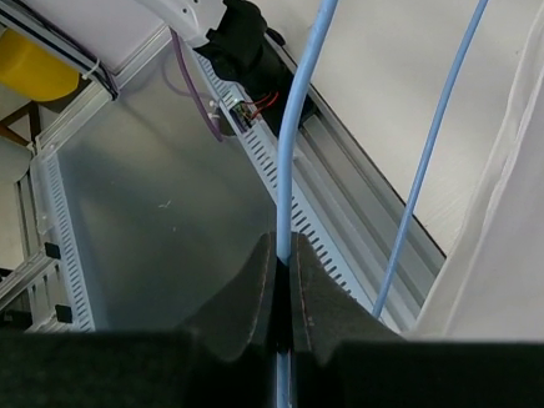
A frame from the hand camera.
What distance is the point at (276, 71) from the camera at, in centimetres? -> The depth is 65.5 centimetres.
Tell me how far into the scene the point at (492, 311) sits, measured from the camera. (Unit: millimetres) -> Its depth is about 322 millimetres.
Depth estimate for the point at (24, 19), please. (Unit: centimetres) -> Roughly 77.5 centimetres.
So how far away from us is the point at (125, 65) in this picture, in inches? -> About 36.2 inches.
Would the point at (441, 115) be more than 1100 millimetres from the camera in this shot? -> No
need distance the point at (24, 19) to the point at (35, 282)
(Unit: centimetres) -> Around 43.4 centimetres.
